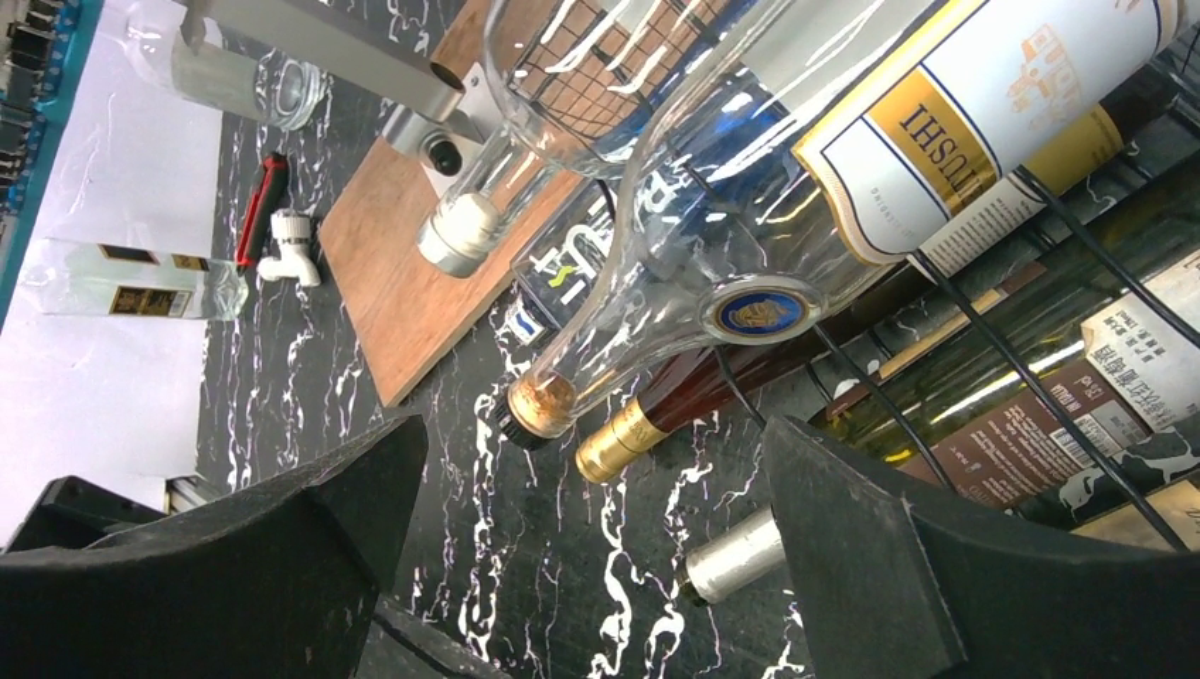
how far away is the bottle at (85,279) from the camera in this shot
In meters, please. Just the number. 0.645
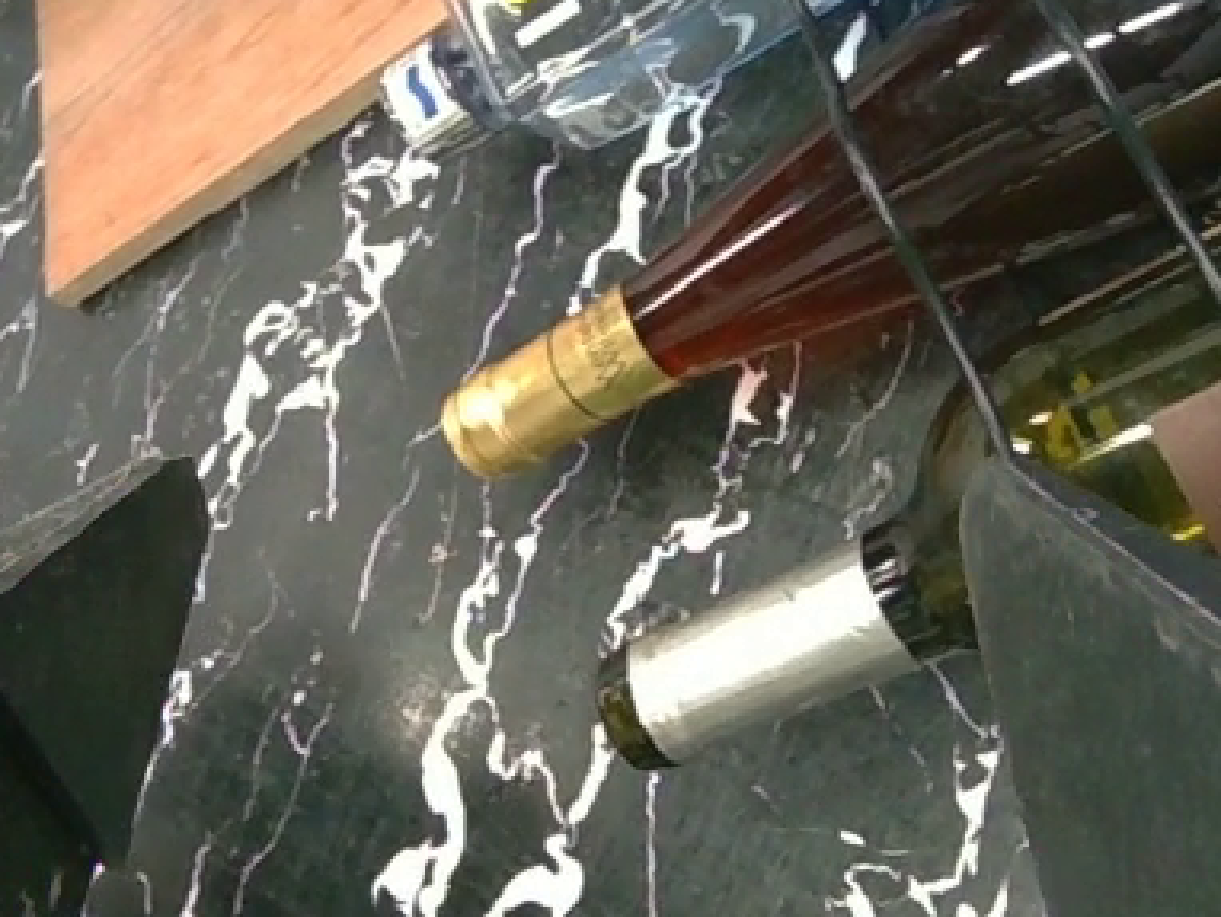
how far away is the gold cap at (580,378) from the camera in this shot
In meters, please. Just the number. 0.348
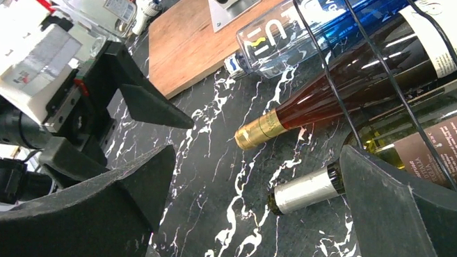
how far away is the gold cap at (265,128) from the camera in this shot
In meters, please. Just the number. 0.345
